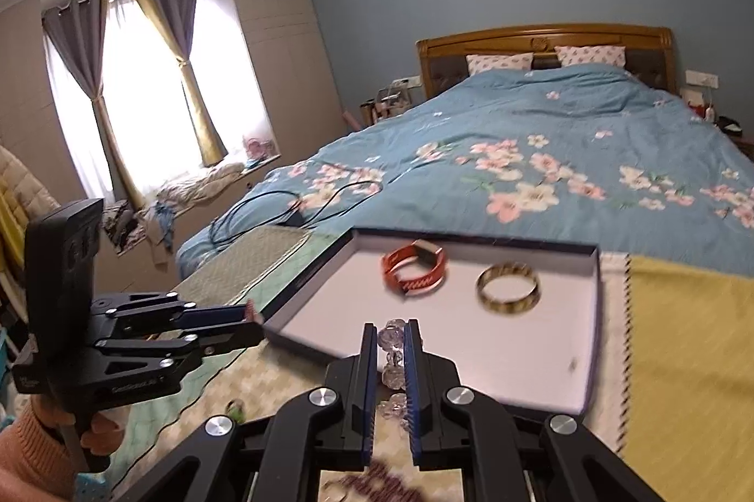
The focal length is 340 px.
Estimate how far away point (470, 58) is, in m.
1.91
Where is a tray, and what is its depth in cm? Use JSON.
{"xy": [536, 359], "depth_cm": 23.4}
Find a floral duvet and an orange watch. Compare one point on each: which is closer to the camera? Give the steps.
Floral duvet: pixel (578, 152), depth ≈ 77.8 cm
Orange watch: pixel (432, 255), depth ≈ 35.5 cm
Depths: 35.5 < 77.8
Closer to the camera: orange watch
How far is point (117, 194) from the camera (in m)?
1.72
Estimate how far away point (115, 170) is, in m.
1.68
